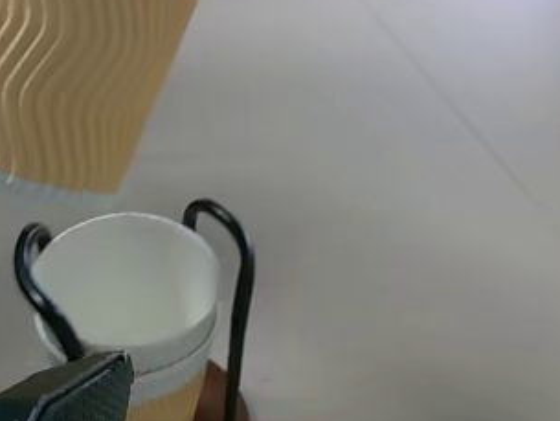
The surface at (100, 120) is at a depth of 9 inches.
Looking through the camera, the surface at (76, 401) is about 3 inches away.
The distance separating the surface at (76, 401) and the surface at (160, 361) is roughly 8 inches.
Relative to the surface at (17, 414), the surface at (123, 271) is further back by 9 inches.
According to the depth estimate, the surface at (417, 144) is 23 inches from the camera.
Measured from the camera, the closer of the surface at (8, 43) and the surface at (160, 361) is the surface at (8, 43).
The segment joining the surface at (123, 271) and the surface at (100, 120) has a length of 3 inches.
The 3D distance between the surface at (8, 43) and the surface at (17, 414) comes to 7 inches.
